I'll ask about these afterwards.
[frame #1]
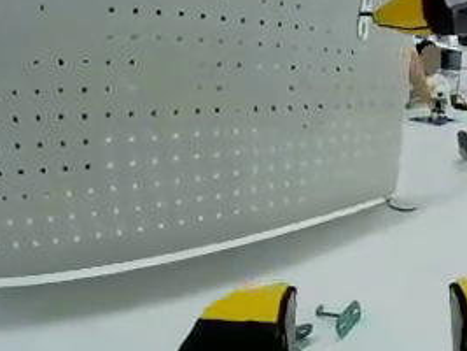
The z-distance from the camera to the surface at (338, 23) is 463 mm.
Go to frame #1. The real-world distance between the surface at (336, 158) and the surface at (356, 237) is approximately 121 mm.
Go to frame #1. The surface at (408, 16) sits 233 mm from the camera.
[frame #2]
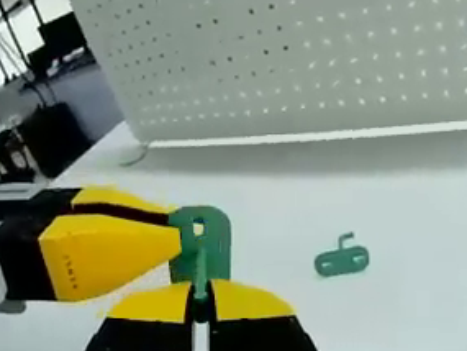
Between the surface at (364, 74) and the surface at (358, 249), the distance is 204 mm.
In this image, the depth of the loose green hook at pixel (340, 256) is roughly 261 mm.
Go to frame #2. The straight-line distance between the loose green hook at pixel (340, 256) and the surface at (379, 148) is 174 mm.
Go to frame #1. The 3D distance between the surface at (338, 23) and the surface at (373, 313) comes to 372 mm.
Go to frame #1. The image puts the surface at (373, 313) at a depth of 342 mm.
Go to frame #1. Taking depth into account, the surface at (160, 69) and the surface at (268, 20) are 145 mm apart.
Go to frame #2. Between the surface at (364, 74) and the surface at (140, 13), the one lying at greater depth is the surface at (140, 13).
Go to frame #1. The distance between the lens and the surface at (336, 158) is 535 mm.
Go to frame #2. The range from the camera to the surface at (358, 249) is 257 mm.
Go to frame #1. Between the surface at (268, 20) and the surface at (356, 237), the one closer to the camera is the surface at (268, 20).
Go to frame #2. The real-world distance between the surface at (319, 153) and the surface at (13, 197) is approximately 351 mm.
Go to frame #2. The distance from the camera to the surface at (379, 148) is 379 mm.
